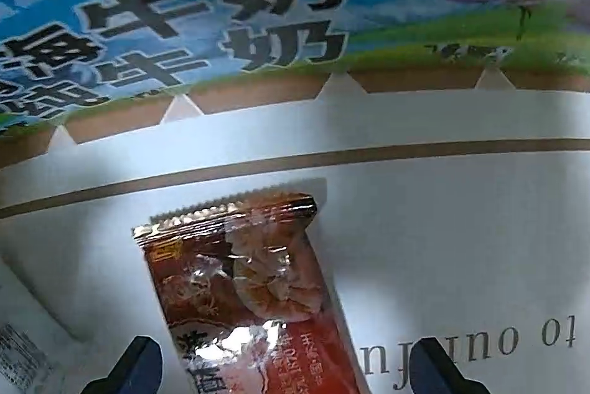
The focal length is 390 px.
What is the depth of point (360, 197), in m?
0.124
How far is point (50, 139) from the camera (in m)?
0.135
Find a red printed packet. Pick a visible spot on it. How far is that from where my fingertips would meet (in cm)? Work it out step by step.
Where the fingertips would meet: pixel (287, 348), depth ≈ 12.9 cm
Red printed packet: pixel (236, 273), depth ≈ 12.8 cm
Ahead = object depth - fingertip depth = 12.8 - 12.9 = -0.1 cm
Right of the fingertips ≈ -1.7 cm
Down from the fingertips ≈ -2.6 cm
Total distance = √(ahead² + right² + down²) = √((-0.1)² + (-1.7)² + (-2.6)²) = 3.1 cm
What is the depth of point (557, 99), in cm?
11.1
